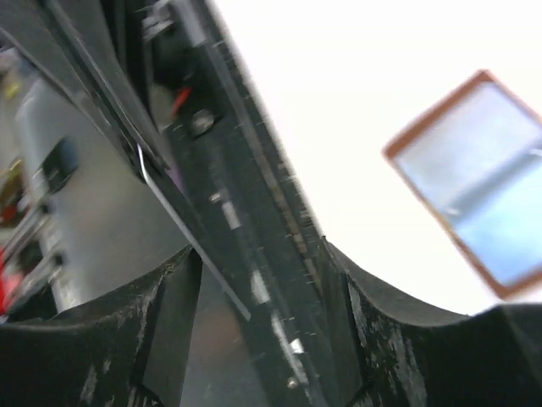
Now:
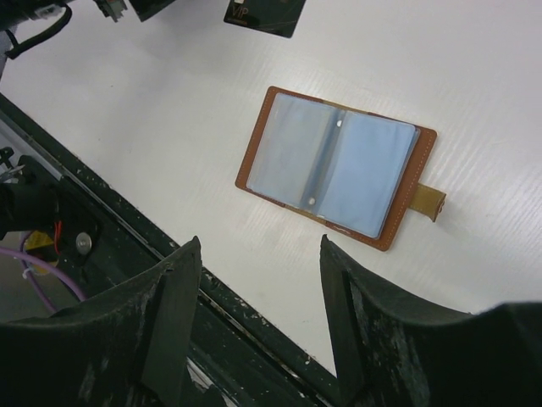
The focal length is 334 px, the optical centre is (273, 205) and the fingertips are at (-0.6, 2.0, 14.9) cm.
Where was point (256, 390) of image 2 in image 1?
[303, 327]
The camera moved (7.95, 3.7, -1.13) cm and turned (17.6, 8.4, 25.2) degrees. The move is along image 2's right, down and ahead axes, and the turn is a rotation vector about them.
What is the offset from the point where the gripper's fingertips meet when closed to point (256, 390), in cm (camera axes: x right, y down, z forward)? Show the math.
Match in image 1: (303, 327)
Lens distortion: small
Corrected for the turn = (303, 327) rotated by (-17.6, -8.4, -25.2) degrees = (338, 437)
Parallax in x = 338 − 256 = 82 px
Pixels from centre = 338 − 273 = 65 px
Depth = (focal length × move right − pixels from centre × move ahead) ÷ parallax = (334 × 7.95 − 65 × (-1.13)) ÷ 82 = (2655.3 − (-73.45)) ÷ 82 = 2728.75 ÷ 82 = 33.3 cm
Right of the camera ≈ -1.7 cm
Down from the camera ≈ 18.7 cm
Offset = (right, down, depth) − fingertips = (-1.7, 18.7, 33.3) − (-0.6, 2.0, 14.9) = (-1.1, 16.7, 18.4) cm
Between the fingers? no
